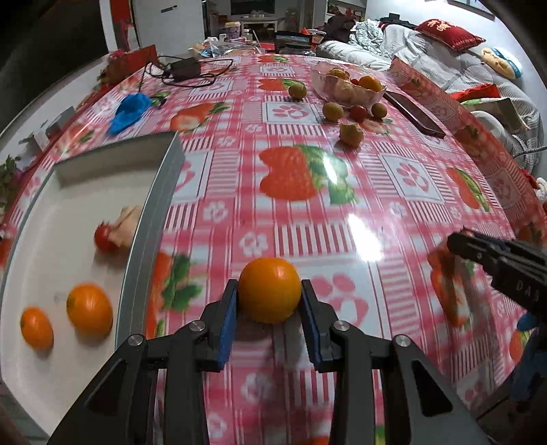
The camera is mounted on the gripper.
Prompt: Let me know the depth of the white tray at (143, 219). A rough figure will do.
Response: About 114 mm

Prompt: Which is at a greater distance from the camera, the point at (240, 410) or the point at (160, 206)?
Response: The point at (160, 206)

Prompt: Is the distance from the camera to the point at (428, 201) greater than the distance to the small tomato at (104, 236)?
Response: Yes

Prompt: What's the distance to the point at (172, 192) from the camera position? A rough figure will do.
Response: About 164 mm

